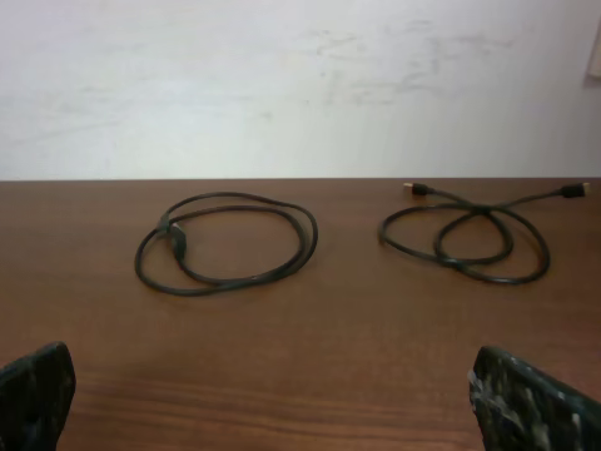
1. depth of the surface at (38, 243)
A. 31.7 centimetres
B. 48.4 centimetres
B. 48.4 centimetres
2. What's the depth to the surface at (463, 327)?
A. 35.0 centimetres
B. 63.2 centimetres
A. 35.0 centimetres
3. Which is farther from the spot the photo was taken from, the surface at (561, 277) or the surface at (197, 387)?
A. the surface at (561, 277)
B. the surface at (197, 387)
A. the surface at (561, 277)
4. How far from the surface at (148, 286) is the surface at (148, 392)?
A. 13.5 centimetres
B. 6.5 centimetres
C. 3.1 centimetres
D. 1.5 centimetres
A. 13.5 centimetres
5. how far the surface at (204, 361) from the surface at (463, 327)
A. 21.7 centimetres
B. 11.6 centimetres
A. 21.7 centimetres
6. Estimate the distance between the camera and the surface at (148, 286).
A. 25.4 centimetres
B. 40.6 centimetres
B. 40.6 centimetres
